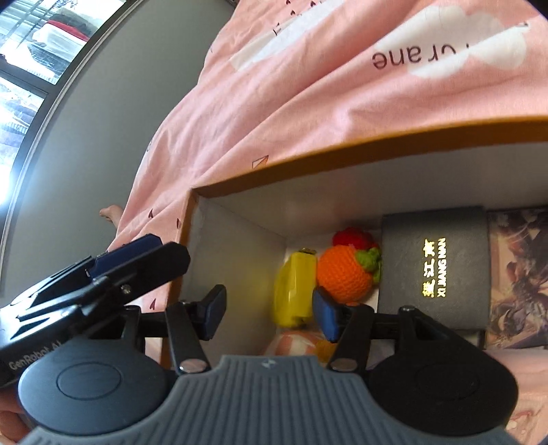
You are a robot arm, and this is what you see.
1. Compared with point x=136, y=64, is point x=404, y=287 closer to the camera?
yes
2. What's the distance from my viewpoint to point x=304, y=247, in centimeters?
22.2
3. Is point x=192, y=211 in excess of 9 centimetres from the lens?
yes
